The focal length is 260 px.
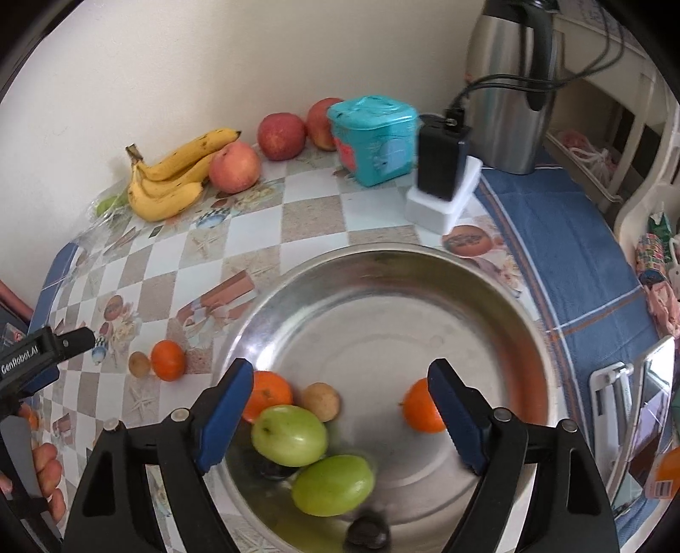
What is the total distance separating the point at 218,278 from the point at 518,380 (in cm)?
28.1

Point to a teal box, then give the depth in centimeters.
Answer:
[374, 138], 22.1 centimeters

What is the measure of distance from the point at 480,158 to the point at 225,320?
0.36m

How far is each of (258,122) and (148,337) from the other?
366 millimetres

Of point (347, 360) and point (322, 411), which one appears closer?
point (322, 411)

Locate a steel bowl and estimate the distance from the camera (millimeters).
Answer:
(502, 306), 159 millimeters

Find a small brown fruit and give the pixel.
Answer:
(320, 399)

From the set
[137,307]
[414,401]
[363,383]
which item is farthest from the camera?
[137,307]

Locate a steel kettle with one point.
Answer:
(514,80)

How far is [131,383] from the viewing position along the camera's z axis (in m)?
0.20

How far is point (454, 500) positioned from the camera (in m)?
0.12

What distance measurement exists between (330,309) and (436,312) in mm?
83

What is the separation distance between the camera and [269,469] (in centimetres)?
13.9

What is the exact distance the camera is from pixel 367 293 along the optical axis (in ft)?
0.68

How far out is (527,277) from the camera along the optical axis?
0.19m

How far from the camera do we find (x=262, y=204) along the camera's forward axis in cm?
29.0

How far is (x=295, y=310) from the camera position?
20.0cm

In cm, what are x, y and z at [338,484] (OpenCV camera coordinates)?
(0.0, 10.7, 11.8)

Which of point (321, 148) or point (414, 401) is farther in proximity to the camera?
point (321, 148)

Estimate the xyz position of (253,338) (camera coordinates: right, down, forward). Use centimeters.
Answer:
(-6.4, 3.4, 18.5)

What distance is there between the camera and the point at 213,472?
0.509ft
